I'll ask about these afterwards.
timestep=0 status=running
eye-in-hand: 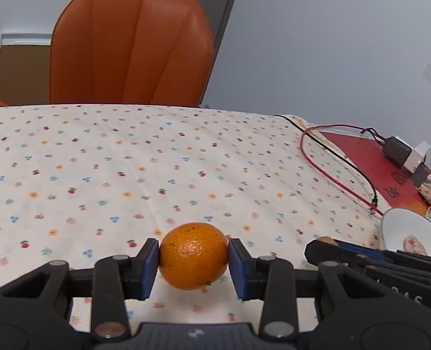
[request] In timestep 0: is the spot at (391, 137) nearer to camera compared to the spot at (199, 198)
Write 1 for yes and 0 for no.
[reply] 0
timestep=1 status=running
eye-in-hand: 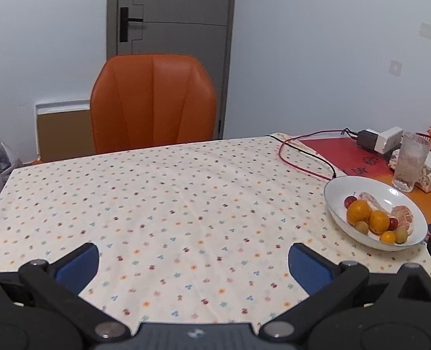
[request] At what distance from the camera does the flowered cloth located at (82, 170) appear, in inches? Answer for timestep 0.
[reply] 10.7 inches
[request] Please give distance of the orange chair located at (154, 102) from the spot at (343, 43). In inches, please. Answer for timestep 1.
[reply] 34.1 inches
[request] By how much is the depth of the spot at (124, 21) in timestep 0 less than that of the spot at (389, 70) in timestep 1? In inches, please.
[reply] 6.3 inches
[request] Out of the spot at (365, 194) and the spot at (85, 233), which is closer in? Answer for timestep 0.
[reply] the spot at (85, 233)
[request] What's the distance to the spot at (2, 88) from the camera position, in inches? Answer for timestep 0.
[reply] 49.5 inches
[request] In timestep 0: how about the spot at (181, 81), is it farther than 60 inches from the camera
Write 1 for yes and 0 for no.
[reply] 0
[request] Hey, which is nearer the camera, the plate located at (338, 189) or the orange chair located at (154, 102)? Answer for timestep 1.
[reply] the plate
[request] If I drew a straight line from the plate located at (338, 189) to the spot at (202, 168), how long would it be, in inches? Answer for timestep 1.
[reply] 10.8 inches
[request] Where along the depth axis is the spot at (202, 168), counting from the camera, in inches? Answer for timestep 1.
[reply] 23.2 inches
